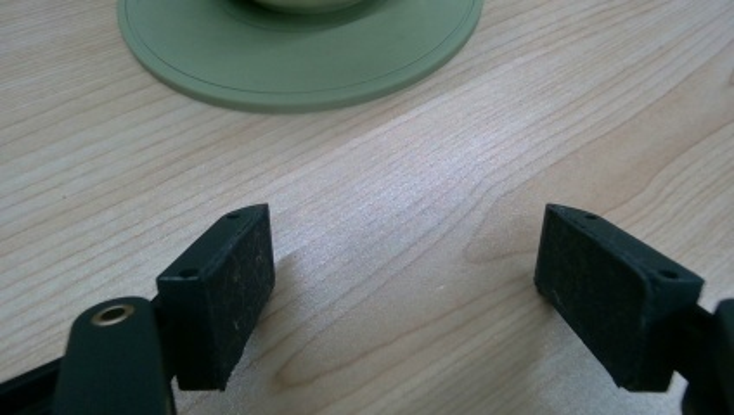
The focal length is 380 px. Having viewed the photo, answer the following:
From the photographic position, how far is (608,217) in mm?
112

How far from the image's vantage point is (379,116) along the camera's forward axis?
0.432ft

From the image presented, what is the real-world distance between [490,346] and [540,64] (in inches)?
4.33

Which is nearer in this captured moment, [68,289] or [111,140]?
[68,289]

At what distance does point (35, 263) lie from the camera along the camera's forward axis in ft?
0.346

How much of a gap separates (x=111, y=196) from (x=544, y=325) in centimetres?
13.2

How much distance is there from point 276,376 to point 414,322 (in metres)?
0.037

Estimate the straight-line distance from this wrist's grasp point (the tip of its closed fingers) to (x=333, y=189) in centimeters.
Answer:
2.4

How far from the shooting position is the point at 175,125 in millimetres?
130

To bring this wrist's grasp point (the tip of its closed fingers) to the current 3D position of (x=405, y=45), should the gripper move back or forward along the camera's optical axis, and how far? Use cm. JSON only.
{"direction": "forward", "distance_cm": 3.1}

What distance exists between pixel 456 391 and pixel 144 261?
0.091 metres

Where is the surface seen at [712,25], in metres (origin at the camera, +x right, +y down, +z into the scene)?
(0.145, -0.076, 0.156)

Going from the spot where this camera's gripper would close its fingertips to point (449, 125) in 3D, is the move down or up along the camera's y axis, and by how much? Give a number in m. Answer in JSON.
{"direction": "up", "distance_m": 0.035}

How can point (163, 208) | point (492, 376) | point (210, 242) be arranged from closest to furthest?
point (210, 242)
point (492, 376)
point (163, 208)

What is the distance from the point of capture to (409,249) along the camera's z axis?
0.351ft

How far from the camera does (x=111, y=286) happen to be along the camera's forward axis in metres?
0.102

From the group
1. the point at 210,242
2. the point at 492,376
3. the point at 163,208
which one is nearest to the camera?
the point at 210,242

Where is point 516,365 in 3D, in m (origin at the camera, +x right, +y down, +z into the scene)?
(0.037, 0.039, 0.092)

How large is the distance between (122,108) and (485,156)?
129 mm

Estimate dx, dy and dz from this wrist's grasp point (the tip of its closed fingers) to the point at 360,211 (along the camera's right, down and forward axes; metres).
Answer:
(-0.012, -0.005, 0.001)

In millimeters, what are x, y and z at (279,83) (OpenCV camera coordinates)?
(-31, -44, 134)

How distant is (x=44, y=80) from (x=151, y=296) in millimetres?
105

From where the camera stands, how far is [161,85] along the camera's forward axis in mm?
140

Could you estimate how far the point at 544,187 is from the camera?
0.117m

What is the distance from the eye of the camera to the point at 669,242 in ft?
0.353

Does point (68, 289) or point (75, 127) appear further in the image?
point (75, 127)
